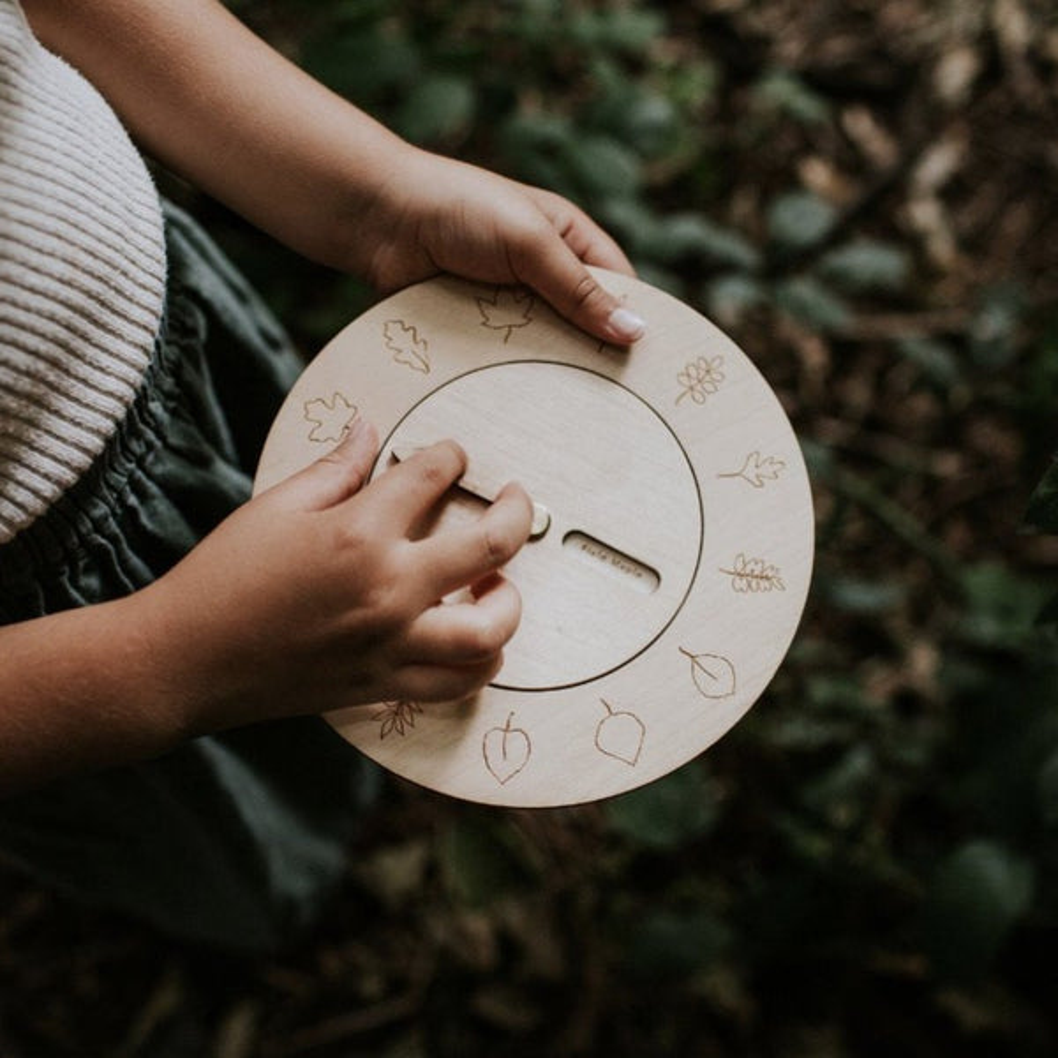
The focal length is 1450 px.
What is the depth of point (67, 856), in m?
0.627
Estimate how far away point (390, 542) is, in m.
0.412
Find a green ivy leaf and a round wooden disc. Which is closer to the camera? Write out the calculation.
Green ivy leaf: pixel (976, 907), depth ≈ 62.3 cm
Round wooden disc: pixel (605, 540), depth ≈ 44.2 cm
Comparison: 44.2 < 62.3
Closer: round wooden disc
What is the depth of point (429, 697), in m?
0.417
